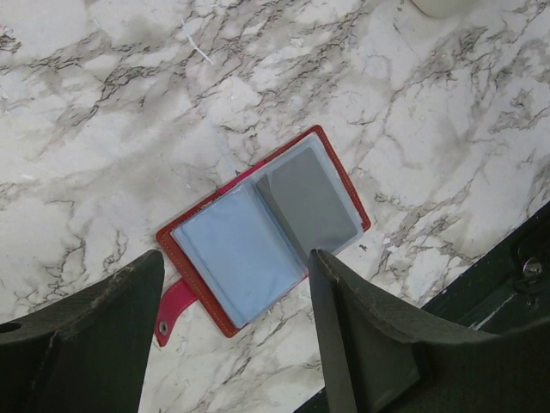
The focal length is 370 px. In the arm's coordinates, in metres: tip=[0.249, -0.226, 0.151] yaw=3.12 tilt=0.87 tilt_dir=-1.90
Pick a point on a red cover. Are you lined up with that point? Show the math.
Red cover: pixel (175, 300)
Spot straight below the gripper: (184, 228)
Error right in the image ≈ -0.006 m
Error up in the image ≈ -0.055 m
Image right, in the arm's axes = (cos(yaw), sin(yaw)) = (cos(3.12), sin(3.12)) = (-1.000, 0.022)
Image up, in the arm's axes = (-sin(yaw), cos(yaw)) = (-0.022, -1.000)
Move = error right · image right + error up · image up = -0.006 · (-1.000, 0.022) + (-0.055) · (-0.022, -1.000) = (0.007, 0.055) m
New position = tip + move = (0.249, -0.226) + (0.007, 0.055) = (0.256, -0.171) m
Length of the move = √(0.007² + 0.055²) = 0.055 m
Lined up (within 0.02 m)? 0.055 ≥ 0.02, so no
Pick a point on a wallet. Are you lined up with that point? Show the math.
Wallet: pixel (286, 211)
Spot straight below the gripper: (184, 228)
Error right in the image ≈ 0.079 m
Error up in the image ≈ 0.011 m
Image right, in the arm's axes = (cos(yaw), sin(yaw)) = (cos(3.12), sin(3.12)) = (-1.000, 0.022)
Image up, in the arm's axes = (-sin(yaw), cos(yaw)) = (-0.022, -1.000)
Move = error right · image right + error up · image up = 0.079 · (-1.000, 0.022) + 0.011 · (-0.022, -1.000) = (-0.079, -0.009) m
New position = tip + move = (0.249, -0.226) + (-0.079, -0.009) = (0.170, -0.235) m
Length of the move = √((-0.079)² + (-0.009)²) = 0.080 m
Lined up (within 0.02 m)? 0.080 ≥ 0.02, so no
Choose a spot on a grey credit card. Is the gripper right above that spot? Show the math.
Grey credit card: pixel (296, 189)
Spot straight below the gripper: (184, 228)
Error right in the image ≈ 0.086 m
Error up in the image ≈ 0.027 m
Image right, in the arm's axes = (cos(yaw), sin(yaw)) = (cos(3.12), sin(3.12)) = (-1.000, 0.022)
Image up, in the arm's axes = (-sin(yaw), cos(yaw)) = (-0.022, -1.000)
Move = error right · image right + error up · image up = 0.086 · (-1.000, 0.022) + 0.027 · (-0.022, -1.000) = (-0.087, -0.025) m
New position = tip + move = (0.249, -0.226) + (-0.087, -0.025) = (0.162, -0.251) m
Length of the move = √((-0.087)² + (-0.025)²) = 0.091 m
Lined up (within 0.02 m)? 0.091 ≥ 0.02, so no
